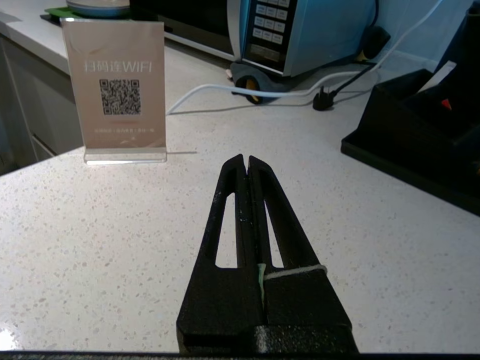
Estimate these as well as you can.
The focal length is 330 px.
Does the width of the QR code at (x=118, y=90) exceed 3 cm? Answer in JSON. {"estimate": true}
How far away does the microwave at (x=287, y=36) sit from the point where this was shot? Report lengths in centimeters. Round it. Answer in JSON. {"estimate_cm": 56}
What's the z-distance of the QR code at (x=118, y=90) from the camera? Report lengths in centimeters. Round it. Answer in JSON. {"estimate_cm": 37}
